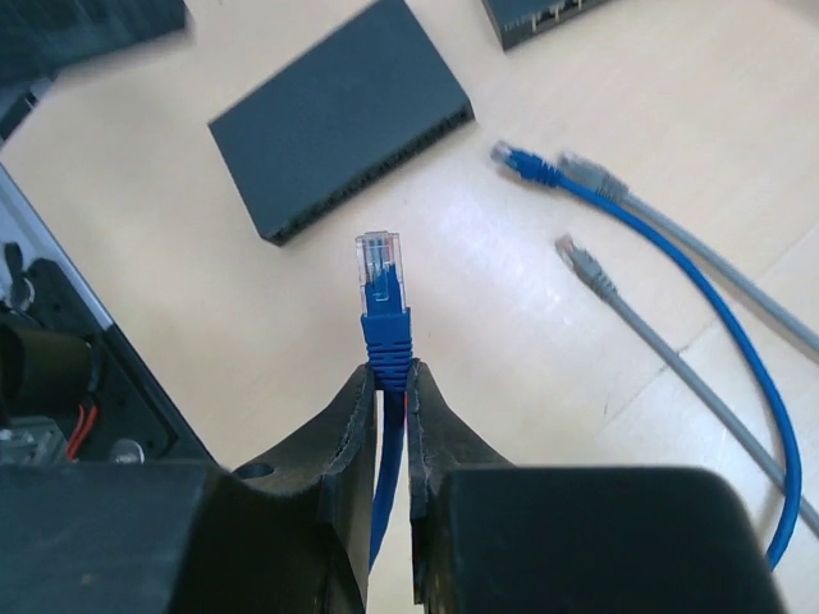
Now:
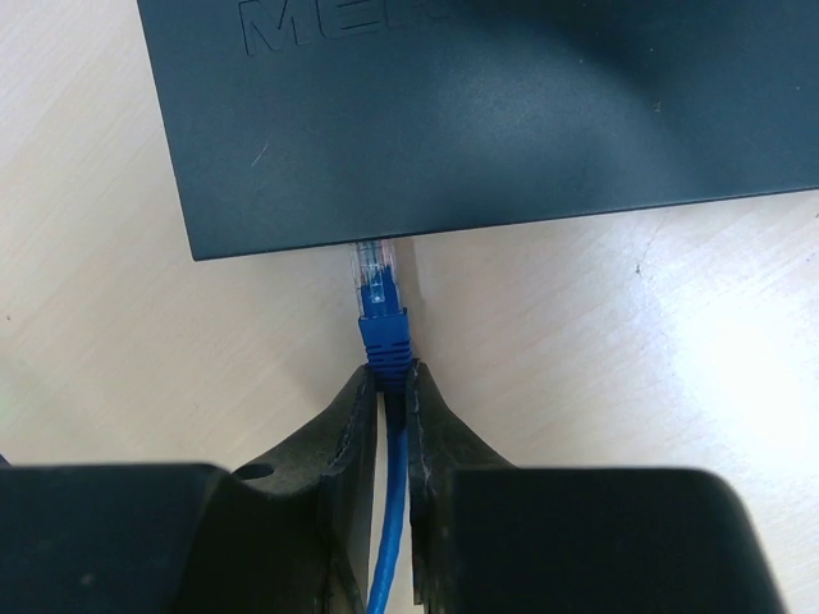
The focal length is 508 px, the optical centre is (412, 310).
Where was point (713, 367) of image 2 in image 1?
[452, 231]
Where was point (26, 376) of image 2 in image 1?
[163, 298]
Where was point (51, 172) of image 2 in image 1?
[189, 205]
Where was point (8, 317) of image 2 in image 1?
[160, 271]
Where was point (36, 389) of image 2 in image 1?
[166, 303]
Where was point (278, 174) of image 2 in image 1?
[271, 170]
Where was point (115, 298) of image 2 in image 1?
[208, 252]
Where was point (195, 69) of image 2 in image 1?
[246, 144]
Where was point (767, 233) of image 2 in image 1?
[460, 174]
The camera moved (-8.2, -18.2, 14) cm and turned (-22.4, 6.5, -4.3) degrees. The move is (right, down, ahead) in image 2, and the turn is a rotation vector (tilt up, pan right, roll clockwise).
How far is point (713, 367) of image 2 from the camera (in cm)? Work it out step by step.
In image 1: (452, 231)
Lens distortion: small
With the camera's turn undone = (452, 231) rotated by (22.4, -6.5, 4.3) degrees = (410, 4)
Shift in y = 4 − 367 = -363 px
Pixels from centre = 4 − 310 = -306 px
Depth = (focal length × move down − pixels from centre × move ahead) / shift = (508 × (-18.2) − (-306) × 14) / (-363) = (-9245.6 − (-4284)) / (-363) = -4961.6 / (-363) = 13.7 cm
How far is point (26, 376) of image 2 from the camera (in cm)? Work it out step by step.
In image 1: (163, 298)
Lens distortion: small
With the camera's turn undone = (163, 298) rotated by (22.4, -6.5, 4.3) degrees = (65, 52)
Shift in y = 52 − 376 = -324 px
Pixels from centre = 52 − 310 = -258 px
Depth = (focal length × move down − pixels from centre × move ahead) / shift = (508 × (-18.2) − (-258) × 14) / (-324) = (-9245.6 − (-3612)) / (-324) = -5633.6 / (-324) = 17.4 cm
